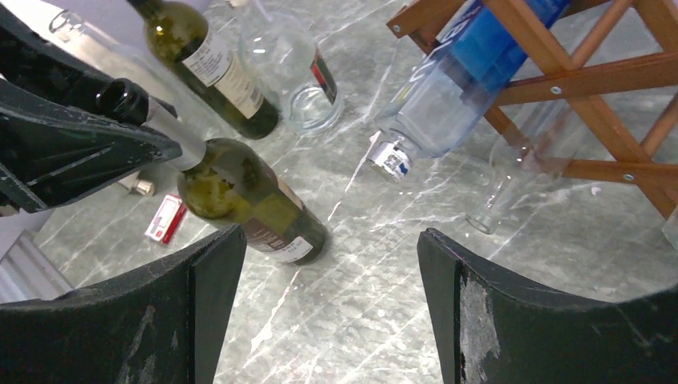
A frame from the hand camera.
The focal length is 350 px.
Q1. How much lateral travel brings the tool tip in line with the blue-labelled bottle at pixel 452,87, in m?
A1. 0.091 meters to the right

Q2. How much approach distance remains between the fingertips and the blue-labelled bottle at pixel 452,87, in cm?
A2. 16.0 centimeters

